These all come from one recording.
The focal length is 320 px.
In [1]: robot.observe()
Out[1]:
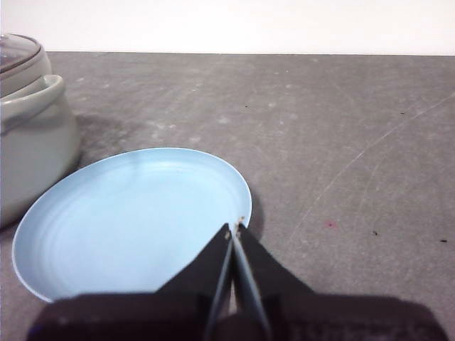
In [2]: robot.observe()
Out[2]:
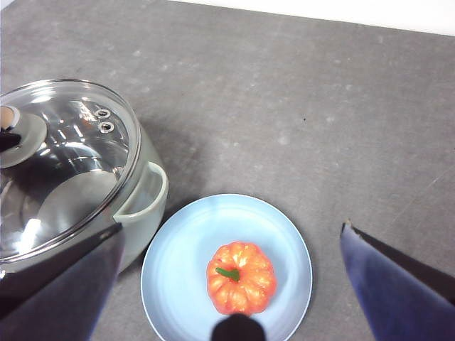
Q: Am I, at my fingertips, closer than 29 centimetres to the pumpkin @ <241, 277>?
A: yes
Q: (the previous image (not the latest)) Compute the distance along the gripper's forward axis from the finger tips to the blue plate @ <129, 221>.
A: About 15 centimetres.
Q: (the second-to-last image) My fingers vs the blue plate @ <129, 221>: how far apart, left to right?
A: Roughly 10 centimetres left for the blue plate @ <129, 221>.
